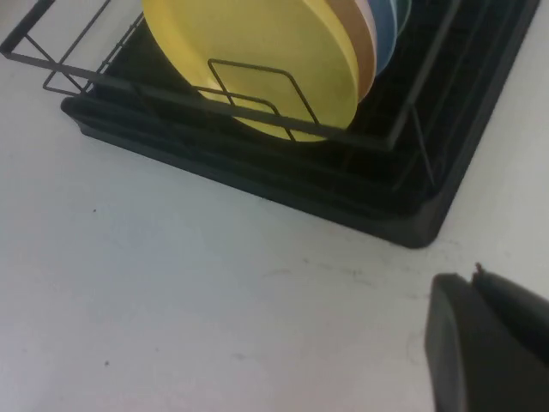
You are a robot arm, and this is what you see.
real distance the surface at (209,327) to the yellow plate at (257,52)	22 cm.
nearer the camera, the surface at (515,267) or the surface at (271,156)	The surface at (515,267).
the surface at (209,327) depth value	42 cm.
